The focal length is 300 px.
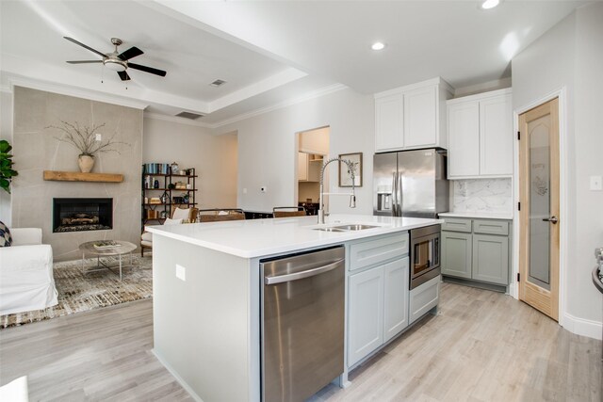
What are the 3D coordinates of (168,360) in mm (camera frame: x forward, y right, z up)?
(1984, -890, -1063)

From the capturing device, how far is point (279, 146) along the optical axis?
19.7 feet

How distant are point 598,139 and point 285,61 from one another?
9.71ft

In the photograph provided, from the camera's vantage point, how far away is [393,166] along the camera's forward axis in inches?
167

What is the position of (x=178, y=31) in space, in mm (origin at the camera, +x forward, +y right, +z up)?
(3561, -1473, 2032)

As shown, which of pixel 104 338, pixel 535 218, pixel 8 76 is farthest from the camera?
pixel 8 76

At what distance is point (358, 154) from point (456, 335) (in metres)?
2.92

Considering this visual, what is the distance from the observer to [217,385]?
1498 mm

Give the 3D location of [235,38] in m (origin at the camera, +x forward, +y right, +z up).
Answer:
(2.92, -0.65, 1.60)

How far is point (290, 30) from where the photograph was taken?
9.57ft

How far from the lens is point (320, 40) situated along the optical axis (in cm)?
304

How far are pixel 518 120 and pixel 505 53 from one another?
744mm

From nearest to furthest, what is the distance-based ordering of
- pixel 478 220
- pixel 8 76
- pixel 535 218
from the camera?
pixel 535 218
pixel 478 220
pixel 8 76

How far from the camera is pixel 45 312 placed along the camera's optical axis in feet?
9.37

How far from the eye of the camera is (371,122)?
4.56m

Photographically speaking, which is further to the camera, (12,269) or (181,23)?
(181,23)

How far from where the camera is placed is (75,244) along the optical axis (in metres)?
5.25

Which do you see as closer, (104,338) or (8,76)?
(104,338)

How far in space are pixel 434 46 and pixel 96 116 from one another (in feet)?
18.7

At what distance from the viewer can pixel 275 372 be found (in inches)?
54.1

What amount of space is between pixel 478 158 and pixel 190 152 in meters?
6.15

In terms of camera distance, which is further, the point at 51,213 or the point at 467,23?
the point at 51,213

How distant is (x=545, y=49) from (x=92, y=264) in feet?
21.4
